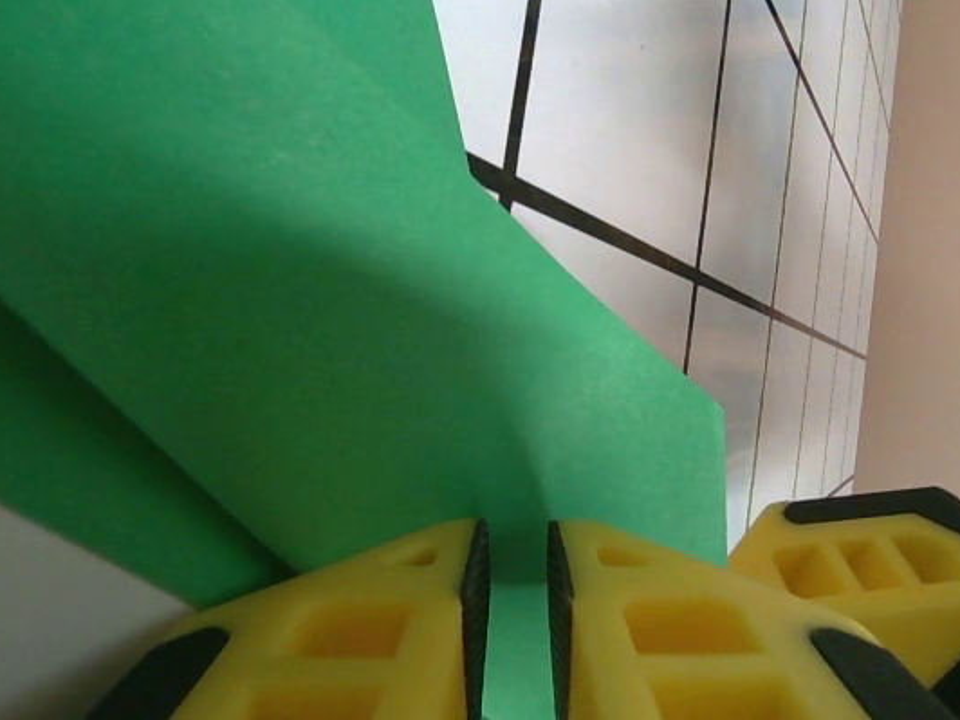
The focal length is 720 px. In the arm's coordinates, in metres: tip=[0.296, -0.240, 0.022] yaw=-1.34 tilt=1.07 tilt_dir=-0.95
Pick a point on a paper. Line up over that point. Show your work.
Paper: at (295, 251)
Where the gripper would land: (518, 551)
Offset right in the picture ~ -0.027 m
Offset up in the picture ~ 0.040 m
Picture right, in the arm's axes = (cos(yaw), sin(yaw)) = (cos(-1.34), sin(-1.34)) = (0.229, -0.973)
Picture up, in the arm's axes = (-sin(yaw), cos(yaw)) = (0.973, 0.229)
Move = offset right * picture right + offset up * picture up = -0.027 * (0.229, -0.973) + 0.040 * (0.973, 0.229) = (0.033, 0.035) m
Goal = tip + move = (0.296, -0.240) + (0.033, 0.035) = (0.329, -0.205) m
Length of the move = sqrt(0.033**2 + 0.035**2) = 0.048 m
Lined up already (within 0.02 m)? 0.048 >= 0.02, so no
